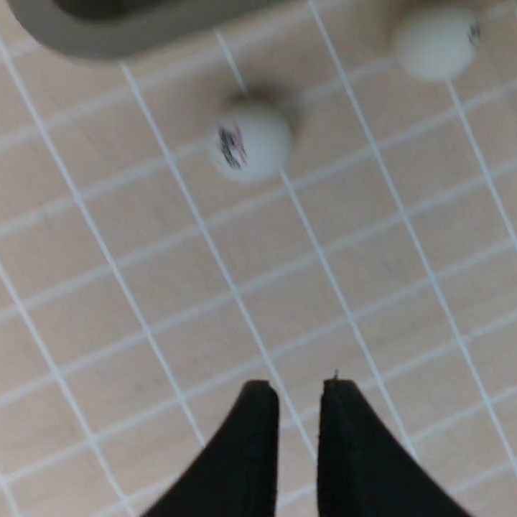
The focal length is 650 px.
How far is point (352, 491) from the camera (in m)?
0.079
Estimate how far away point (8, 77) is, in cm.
30.9
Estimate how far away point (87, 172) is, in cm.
31.6
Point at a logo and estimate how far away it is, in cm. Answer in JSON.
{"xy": [231, 138], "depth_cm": 28.6}
